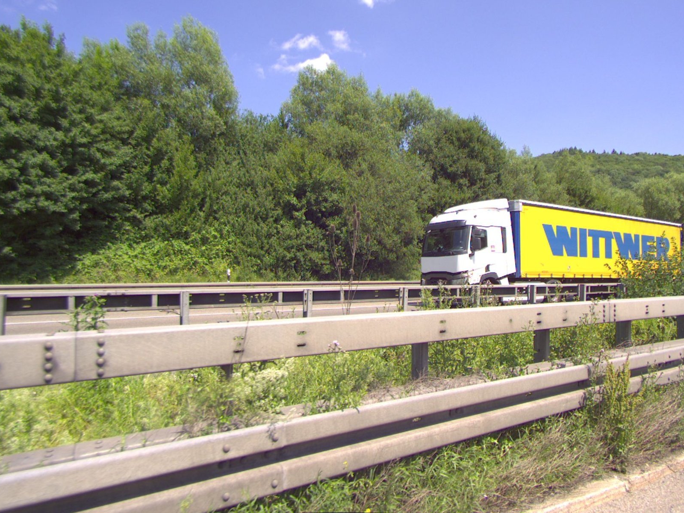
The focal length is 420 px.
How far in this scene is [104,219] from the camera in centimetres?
2134

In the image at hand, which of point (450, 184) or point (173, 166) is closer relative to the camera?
point (173, 166)

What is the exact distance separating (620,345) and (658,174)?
68518 millimetres

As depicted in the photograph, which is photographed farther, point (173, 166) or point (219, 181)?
point (219, 181)

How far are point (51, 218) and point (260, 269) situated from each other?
33.2 ft

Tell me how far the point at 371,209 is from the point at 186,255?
1139 centimetres

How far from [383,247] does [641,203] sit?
159 ft

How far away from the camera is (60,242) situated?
2049 cm

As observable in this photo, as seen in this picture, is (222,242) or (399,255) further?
(399,255)

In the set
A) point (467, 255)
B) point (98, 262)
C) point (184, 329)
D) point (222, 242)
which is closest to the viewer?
point (184, 329)

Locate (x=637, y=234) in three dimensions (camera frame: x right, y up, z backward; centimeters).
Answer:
(1465, 106, -2073)

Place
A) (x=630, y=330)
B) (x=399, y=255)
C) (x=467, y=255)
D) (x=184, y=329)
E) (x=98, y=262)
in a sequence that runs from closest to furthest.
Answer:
(x=630, y=330)
(x=184, y=329)
(x=467, y=255)
(x=98, y=262)
(x=399, y=255)

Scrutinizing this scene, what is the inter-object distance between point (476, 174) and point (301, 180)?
14.9 metres

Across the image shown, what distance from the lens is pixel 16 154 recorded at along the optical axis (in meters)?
17.6

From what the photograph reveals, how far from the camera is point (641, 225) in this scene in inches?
825

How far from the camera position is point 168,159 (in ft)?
78.6

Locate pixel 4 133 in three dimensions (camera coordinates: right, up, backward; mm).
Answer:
(-13725, 4790, -17267)

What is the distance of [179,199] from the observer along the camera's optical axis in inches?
928

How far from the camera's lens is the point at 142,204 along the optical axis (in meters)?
23.0

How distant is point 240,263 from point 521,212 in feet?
45.9

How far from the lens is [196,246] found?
910 inches

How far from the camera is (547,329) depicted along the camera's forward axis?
394cm

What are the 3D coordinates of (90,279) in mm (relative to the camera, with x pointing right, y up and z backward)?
(-11675, -1035, -19681)
